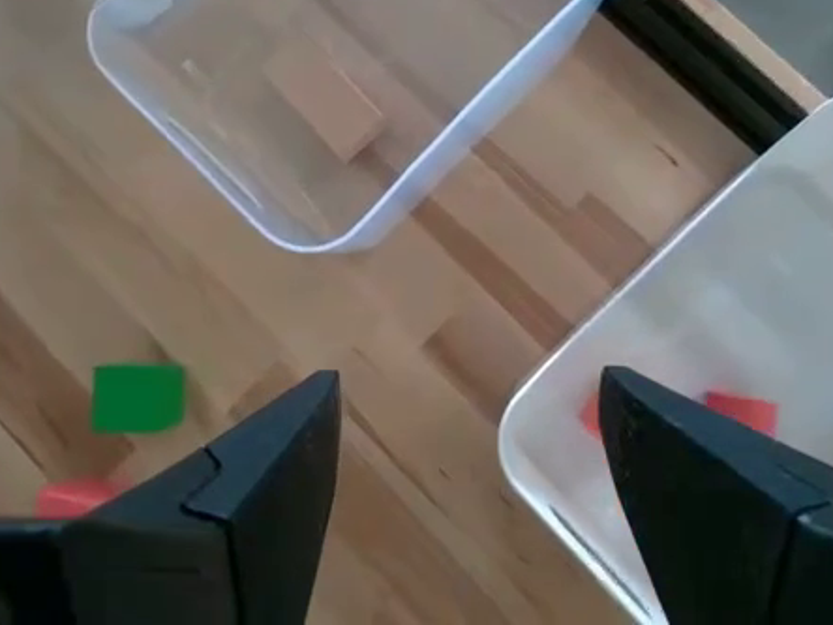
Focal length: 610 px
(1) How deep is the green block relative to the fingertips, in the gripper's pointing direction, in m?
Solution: 0.142 metres
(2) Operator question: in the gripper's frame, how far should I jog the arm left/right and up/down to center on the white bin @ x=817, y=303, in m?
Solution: right by 0.177 metres; down by 0.051 metres
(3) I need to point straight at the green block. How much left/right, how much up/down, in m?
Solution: left by 0.137 metres; down by 0.088 metres
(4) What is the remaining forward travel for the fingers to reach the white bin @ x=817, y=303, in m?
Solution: 0.168 metres
